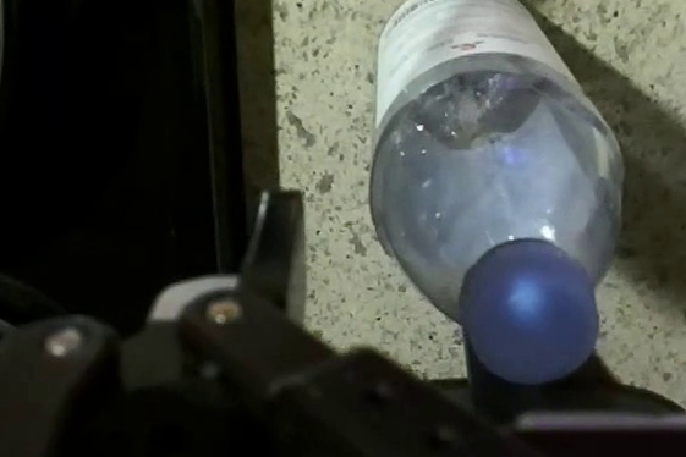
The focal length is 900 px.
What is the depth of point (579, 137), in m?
0.263
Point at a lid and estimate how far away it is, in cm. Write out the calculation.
Pixel: (530, 307)
Edges: (461, 312), (597, 312)
Size in the image = 597 - 461 = 136 px
Physical size: about 3.3 cm
Distance from the camera = focal length * physical size / size in the image = 900 * 3.3 / 136 = 21.8 cm
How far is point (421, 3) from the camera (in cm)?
38.6
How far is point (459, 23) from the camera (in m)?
0.331
